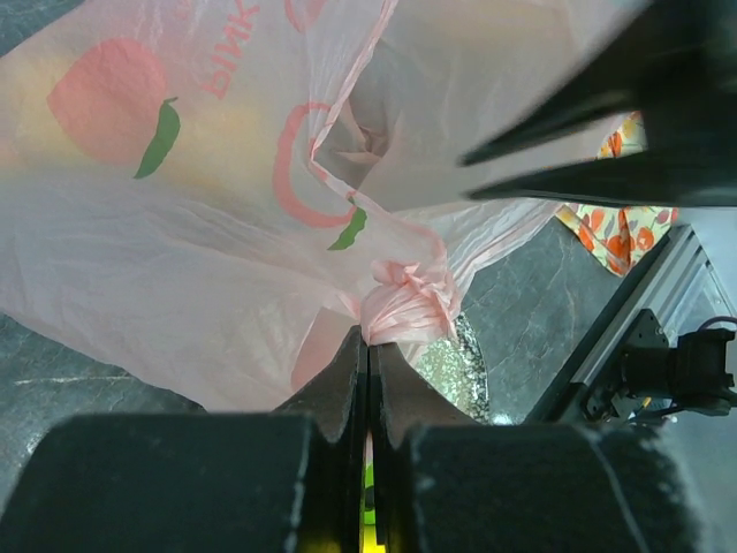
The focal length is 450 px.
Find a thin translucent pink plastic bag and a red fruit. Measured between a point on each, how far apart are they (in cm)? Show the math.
Thin translucent pink plastic bag: at (200, 230), depth ≈ 28.0 cm
Red fruit: at (108, 97), depth ≈ 26.6 cm
Offset in the image plane ≈ 9.3 cm
Depth offset = 28.0 - 26.6 = 1.4 cm
Distance = √(offset in the image plane² + depth offset²) = √(9.3² + 1.4²) = 9.4 cm
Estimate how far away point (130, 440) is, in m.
0.033
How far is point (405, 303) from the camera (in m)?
0.130
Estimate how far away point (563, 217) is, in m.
0.565
